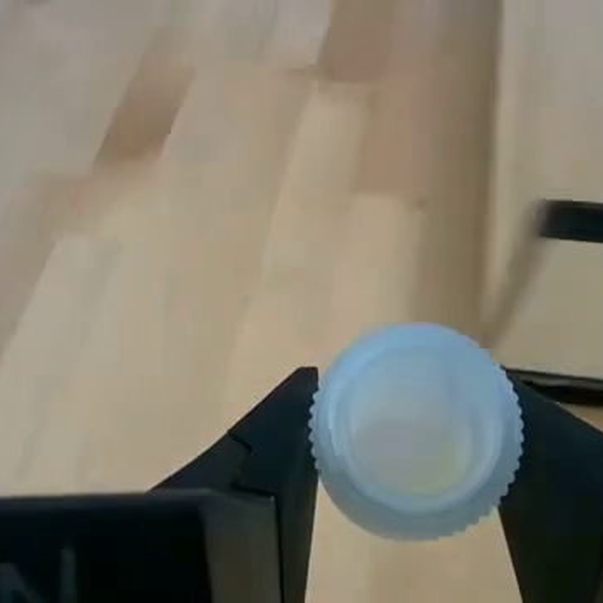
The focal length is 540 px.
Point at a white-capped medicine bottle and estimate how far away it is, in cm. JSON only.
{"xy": [419, 431], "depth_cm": 7.9}
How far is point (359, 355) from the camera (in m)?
0.083
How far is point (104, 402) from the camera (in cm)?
31.0
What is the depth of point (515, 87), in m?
0.336
